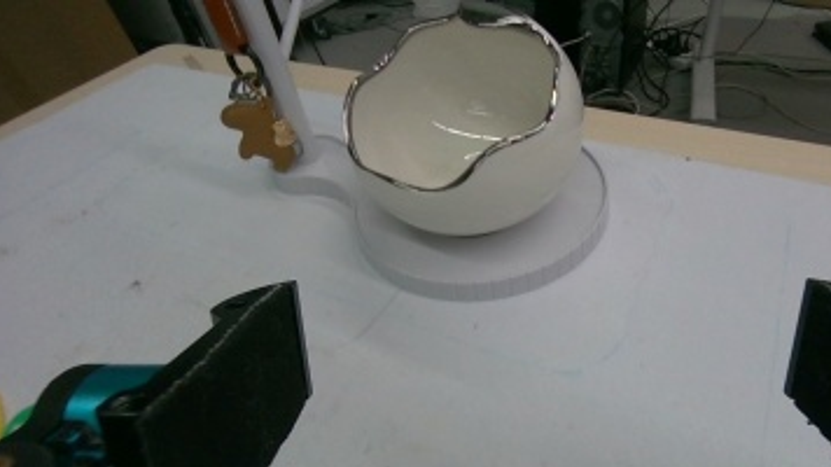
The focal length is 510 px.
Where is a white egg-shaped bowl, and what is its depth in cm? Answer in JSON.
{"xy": [463, 110], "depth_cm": 32.9}
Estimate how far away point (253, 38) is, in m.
0.31
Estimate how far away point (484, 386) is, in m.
0.25
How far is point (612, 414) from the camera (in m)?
0.24
